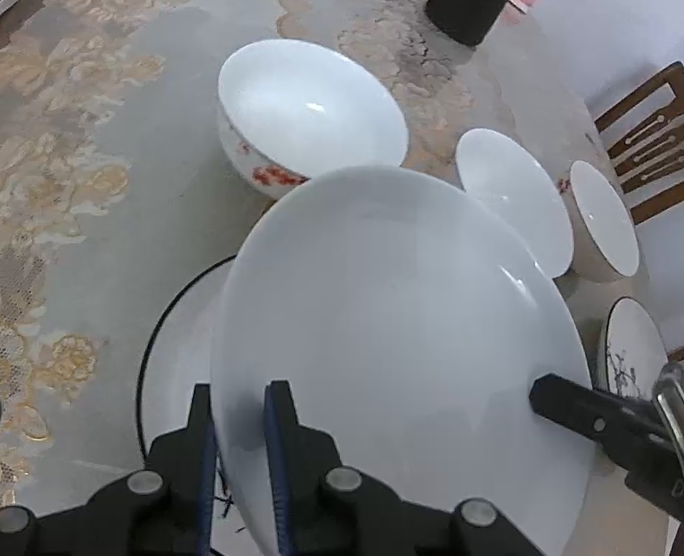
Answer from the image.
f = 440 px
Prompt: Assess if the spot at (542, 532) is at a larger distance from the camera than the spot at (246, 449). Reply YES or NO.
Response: YES

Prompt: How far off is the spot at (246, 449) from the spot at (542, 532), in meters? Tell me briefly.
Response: Straight line: 0.130 m.

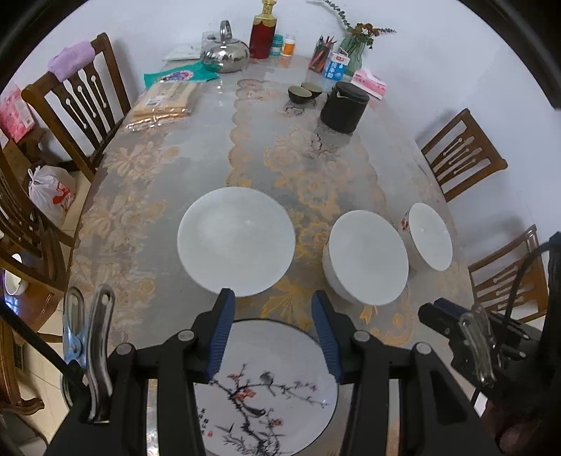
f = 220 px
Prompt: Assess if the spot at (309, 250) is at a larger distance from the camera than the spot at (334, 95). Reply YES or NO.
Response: NO

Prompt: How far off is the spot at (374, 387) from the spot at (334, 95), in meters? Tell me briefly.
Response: Straight line: 0.493 m.

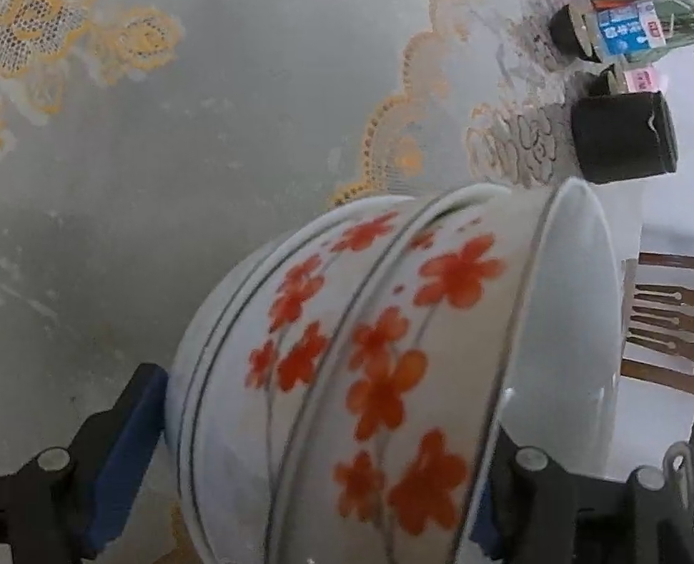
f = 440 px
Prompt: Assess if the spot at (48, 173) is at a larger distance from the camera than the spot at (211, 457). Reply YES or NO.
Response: YES

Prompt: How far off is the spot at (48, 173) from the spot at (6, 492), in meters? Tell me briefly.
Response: Straight line: 0.099 m.

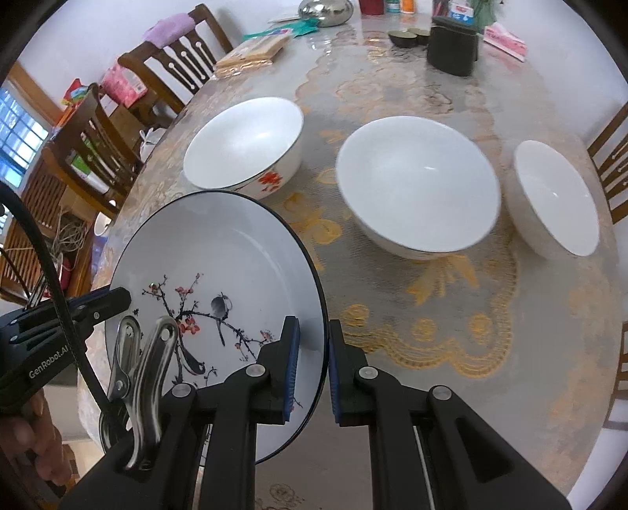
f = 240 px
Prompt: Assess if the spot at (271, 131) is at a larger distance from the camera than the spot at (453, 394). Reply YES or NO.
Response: YES

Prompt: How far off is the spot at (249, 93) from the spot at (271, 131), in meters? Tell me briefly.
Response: Straight line: 0.186 m.

